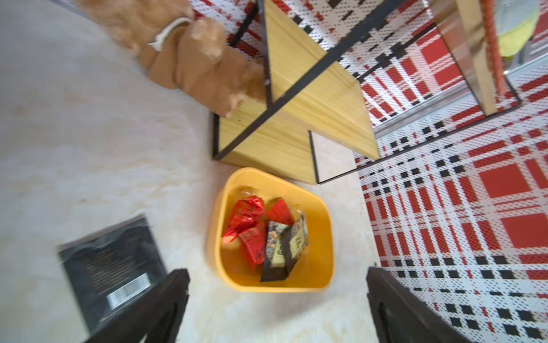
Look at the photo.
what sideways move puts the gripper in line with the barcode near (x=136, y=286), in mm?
163 to the left
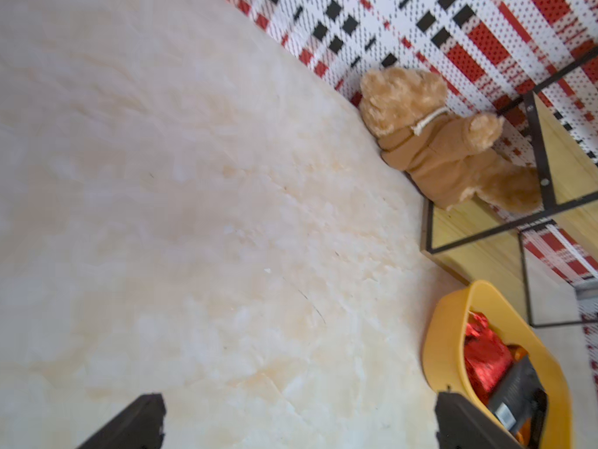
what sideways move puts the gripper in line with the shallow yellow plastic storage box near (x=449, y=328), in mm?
183 to the right
